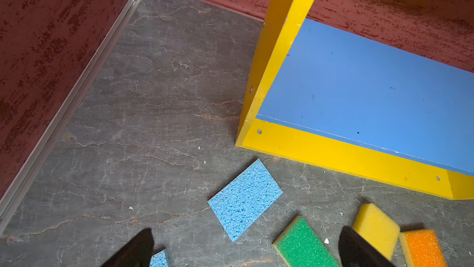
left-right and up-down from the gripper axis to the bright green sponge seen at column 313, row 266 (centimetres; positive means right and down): [+11.3, +24.2]
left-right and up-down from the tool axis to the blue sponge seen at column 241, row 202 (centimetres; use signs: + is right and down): [-0.8, +17.0]
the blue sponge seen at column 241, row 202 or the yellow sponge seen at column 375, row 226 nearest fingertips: blue sponge
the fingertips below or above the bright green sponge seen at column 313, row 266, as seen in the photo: above
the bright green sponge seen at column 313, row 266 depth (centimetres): 31.4
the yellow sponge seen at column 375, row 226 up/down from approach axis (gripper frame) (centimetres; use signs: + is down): +22.0
